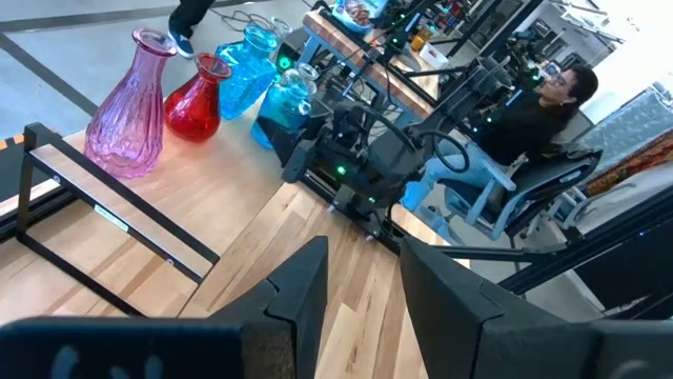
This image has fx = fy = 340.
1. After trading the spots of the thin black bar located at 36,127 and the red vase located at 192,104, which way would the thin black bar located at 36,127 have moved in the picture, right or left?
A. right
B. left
A
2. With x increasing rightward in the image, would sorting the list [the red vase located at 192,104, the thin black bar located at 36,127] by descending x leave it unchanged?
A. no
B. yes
B
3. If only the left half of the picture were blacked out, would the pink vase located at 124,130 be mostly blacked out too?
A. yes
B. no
A
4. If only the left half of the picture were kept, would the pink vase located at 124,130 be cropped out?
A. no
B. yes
A
